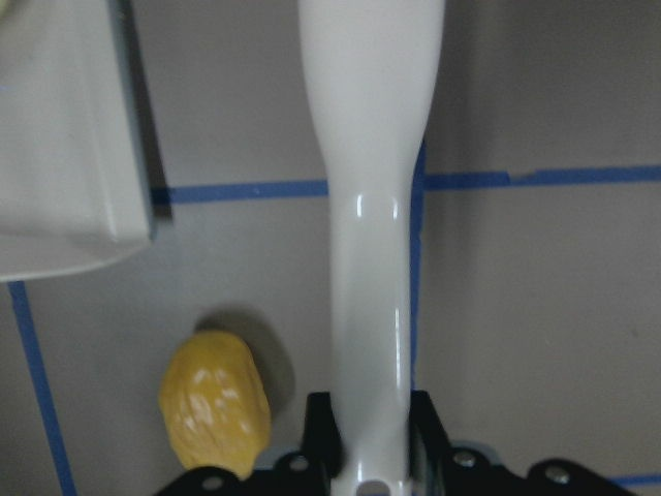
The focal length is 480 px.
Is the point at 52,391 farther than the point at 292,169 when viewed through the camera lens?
Yes

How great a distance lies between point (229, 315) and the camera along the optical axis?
0.969ft

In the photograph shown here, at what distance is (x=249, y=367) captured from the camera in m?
0.298

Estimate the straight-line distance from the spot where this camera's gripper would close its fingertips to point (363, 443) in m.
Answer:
0.028

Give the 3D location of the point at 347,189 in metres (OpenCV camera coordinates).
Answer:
(0.003, -0.015, 0.130)

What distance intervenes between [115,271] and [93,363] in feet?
0.213

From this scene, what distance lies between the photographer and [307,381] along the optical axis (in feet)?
1.023

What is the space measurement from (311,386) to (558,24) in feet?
0.843

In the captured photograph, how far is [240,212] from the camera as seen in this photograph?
0.276m

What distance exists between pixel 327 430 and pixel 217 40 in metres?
0.203

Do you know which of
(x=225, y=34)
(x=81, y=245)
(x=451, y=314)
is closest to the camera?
(x=225, y=34)

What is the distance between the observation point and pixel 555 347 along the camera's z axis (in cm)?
31.3

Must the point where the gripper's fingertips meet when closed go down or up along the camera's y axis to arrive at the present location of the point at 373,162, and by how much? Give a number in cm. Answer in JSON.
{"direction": "up", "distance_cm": 8.2}

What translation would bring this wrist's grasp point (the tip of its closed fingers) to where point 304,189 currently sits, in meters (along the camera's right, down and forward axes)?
(-0.030, -0.092, 0.114)

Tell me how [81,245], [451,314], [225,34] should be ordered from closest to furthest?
[225,34] → [81,245] → [451,314]

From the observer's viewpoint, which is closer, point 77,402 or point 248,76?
point 248,76

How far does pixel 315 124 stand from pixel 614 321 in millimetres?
268

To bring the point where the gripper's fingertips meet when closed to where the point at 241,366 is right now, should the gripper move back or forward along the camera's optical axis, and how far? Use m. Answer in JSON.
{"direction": "forward", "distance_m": 0.132}

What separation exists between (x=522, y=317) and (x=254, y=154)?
194 mm

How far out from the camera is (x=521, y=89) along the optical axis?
0.859 ft

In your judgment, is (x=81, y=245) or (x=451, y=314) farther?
(x=451, y=314)

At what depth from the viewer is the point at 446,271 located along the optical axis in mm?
292

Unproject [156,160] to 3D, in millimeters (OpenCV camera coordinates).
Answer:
(-100, -47, 266)

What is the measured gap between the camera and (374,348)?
0.435ft

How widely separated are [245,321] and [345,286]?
0.178 metres

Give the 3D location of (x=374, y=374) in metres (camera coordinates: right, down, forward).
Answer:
(0.010, 0.036, 0.133)

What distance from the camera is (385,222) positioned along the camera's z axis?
0.130m
